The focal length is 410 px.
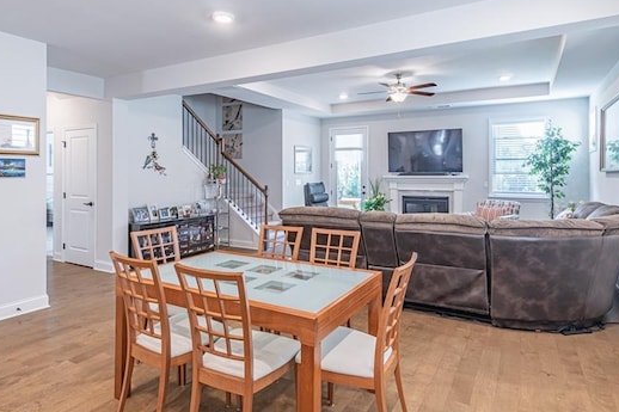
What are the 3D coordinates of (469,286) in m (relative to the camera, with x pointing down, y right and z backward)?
(0.74, 1.47, -3.75)

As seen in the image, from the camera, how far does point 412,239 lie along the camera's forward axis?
3.88 m

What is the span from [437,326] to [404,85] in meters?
4.23

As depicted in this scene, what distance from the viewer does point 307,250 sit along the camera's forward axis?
4.71 m

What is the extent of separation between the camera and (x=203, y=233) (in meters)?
6.85

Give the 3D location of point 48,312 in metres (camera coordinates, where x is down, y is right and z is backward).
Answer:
(1.09, -2.67, -4.17)

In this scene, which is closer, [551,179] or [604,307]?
[604,307]

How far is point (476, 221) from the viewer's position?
363cm

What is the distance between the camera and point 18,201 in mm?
4086

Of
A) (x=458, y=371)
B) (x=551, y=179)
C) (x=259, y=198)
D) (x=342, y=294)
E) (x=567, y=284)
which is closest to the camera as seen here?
(x=342, y=294)

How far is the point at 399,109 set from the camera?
27.4 ft

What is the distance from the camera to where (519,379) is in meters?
2.78

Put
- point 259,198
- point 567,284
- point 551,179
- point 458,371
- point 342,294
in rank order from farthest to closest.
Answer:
point 259,198 > point 551,179 > point 567,284 > point 458,371 > point 342,294

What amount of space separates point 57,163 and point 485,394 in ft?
21.8

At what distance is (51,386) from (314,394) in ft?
6.40

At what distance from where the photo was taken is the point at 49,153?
956 centimetres

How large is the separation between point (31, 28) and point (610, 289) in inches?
226

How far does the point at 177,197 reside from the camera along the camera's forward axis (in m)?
6.84

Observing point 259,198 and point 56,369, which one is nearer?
point 56,369

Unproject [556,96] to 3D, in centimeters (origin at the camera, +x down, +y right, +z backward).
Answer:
(-185, 416, -679)

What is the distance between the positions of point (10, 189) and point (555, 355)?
5112 millimetres

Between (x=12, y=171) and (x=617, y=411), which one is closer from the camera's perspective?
(x=617, y=411)

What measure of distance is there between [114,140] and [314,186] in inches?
163
